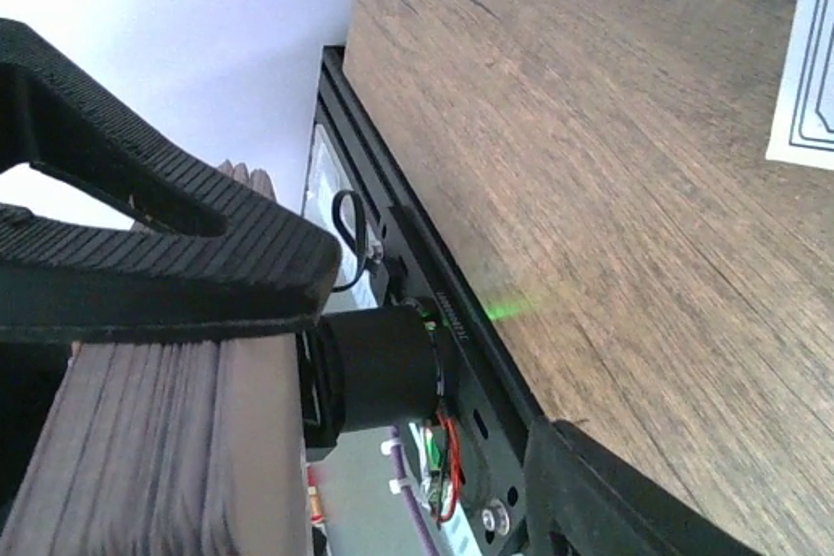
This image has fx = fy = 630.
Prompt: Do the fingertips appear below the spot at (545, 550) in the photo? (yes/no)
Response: No.

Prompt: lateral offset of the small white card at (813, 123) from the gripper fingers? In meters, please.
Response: right by 0.097

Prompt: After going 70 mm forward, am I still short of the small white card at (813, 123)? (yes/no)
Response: No.

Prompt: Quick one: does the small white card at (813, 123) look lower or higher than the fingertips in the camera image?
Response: Higher.

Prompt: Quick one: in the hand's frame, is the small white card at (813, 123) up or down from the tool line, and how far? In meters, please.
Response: up by 0.037

